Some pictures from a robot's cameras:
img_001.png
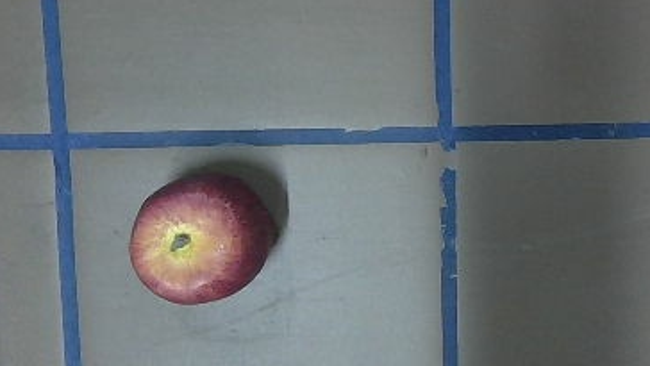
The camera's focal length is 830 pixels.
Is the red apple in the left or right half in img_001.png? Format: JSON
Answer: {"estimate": "left"}
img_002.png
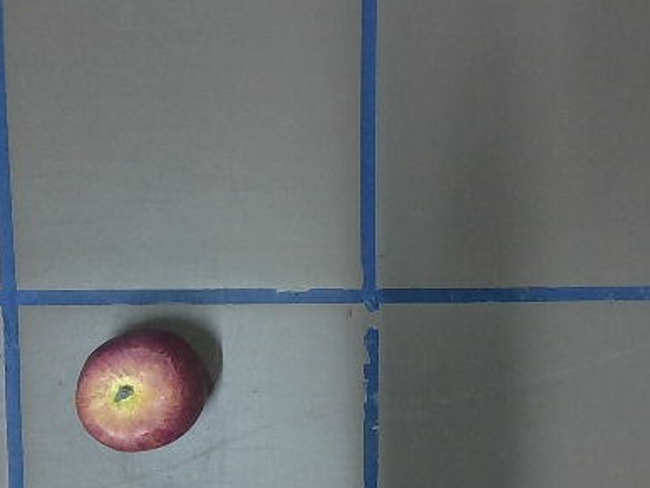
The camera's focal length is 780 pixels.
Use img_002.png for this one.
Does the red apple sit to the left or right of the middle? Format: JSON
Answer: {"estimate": "left"}
